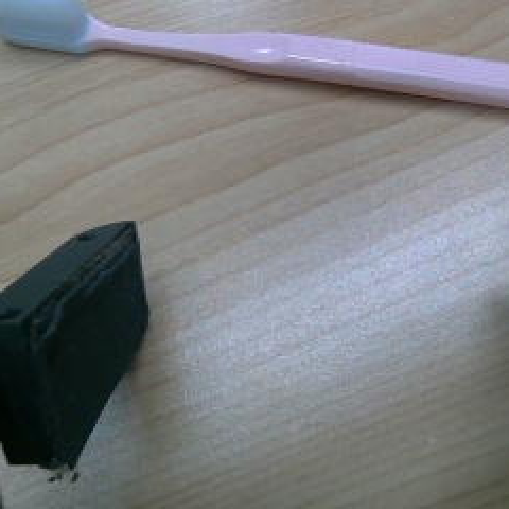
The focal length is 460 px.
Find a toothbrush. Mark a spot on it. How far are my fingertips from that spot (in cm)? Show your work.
Where the fingertips would meet: pixel (350, 262), depth ≈ 11.2 cm
Toothbrush: pixel (39, 24), depth ≈ 12.5 cm
Ahead = object depth − fingertip depth = 12.5 − 11.2 = 1.3 cm
Right of the fingertips ≈ -8.4 cm
Down from the fingertips ≈ -6.5 cm
Straight-line distance = √(ahead² + right² + down²) = √(1.3² + (-8.4)² + (-6.5)²) = 10.7 cm
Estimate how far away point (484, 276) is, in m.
0.106
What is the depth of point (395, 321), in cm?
10.1
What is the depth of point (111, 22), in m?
0.138
